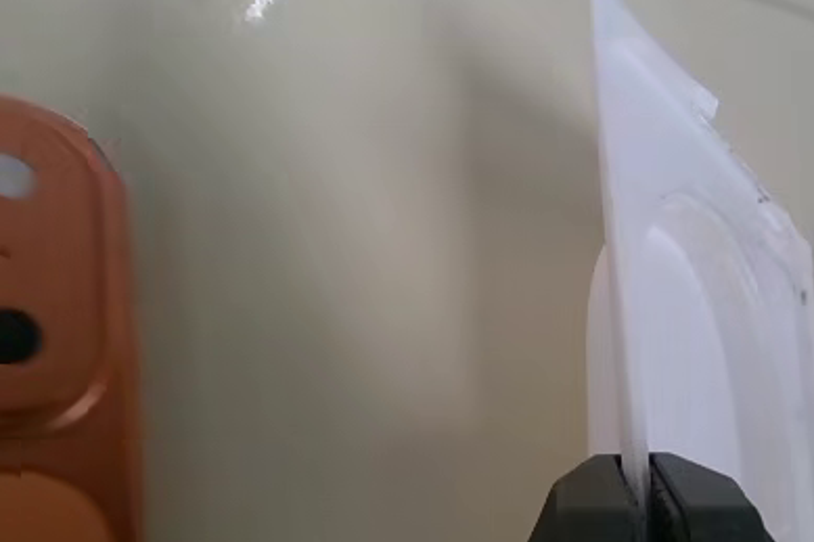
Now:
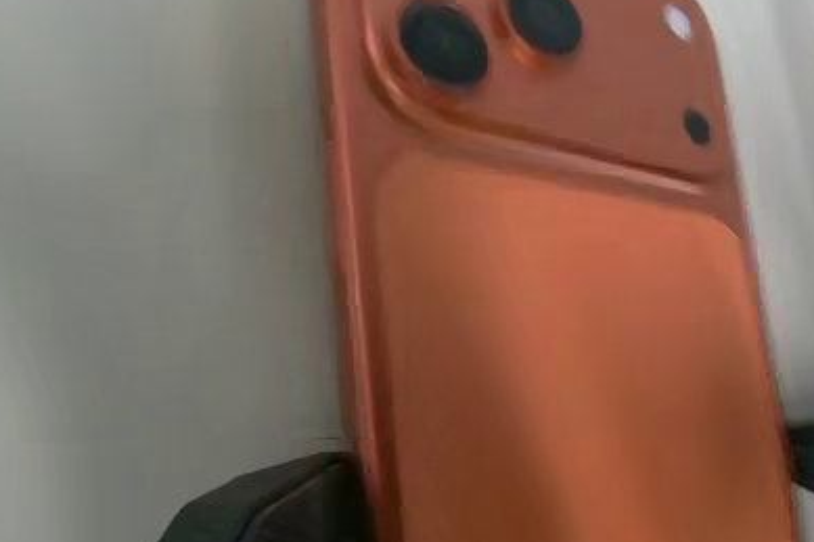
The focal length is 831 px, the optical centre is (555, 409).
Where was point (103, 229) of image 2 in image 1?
out of view
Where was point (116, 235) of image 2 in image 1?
out of view
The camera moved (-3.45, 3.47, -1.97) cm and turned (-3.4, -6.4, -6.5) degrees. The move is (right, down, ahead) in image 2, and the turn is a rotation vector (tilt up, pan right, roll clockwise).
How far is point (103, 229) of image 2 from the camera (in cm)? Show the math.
In image 1: out of view, so can't triangulate
Estimated depth ~ 9.5 cm
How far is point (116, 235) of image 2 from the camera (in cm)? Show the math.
In image 1: out of view, so can't triangulate
Estimated depth ~ 9.5 cm
